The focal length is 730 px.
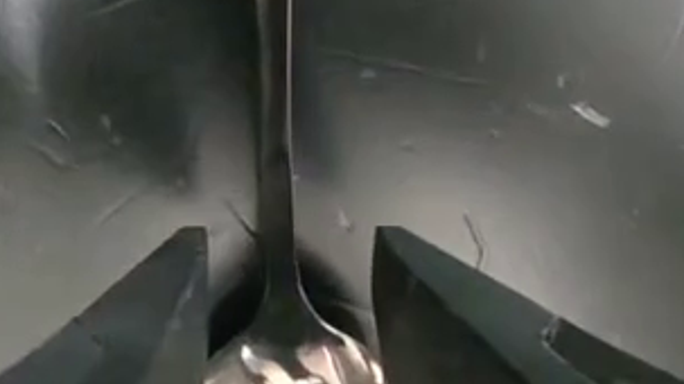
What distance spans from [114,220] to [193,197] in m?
0.015

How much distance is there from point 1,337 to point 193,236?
2.34 inches

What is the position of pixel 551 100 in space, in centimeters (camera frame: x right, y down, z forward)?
(3.7, -1.7, 13.7)

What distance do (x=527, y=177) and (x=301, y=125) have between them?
0.144 feet

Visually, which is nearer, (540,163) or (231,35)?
(231,35)

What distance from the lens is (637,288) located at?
0.516 feet

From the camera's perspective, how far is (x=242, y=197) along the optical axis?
132mm

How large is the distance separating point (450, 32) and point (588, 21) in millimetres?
24

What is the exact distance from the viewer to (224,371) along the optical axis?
0.412 ft

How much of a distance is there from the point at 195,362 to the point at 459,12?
2.91 inches

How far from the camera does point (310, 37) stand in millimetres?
123

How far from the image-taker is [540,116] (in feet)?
0.452

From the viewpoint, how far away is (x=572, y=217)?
0.484ft

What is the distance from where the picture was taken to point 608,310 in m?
0.158

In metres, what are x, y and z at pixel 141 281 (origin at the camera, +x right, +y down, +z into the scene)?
(-0.023, 0.010, 0.083)

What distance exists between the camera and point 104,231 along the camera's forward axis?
129 mm

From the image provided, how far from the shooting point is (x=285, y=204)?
5.14 inches

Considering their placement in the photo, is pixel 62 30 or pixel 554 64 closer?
pixel 62 30

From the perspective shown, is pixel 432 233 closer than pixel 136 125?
No

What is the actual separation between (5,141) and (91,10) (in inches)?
1.08

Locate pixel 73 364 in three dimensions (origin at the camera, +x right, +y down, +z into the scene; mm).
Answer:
(-24, 15, 64)
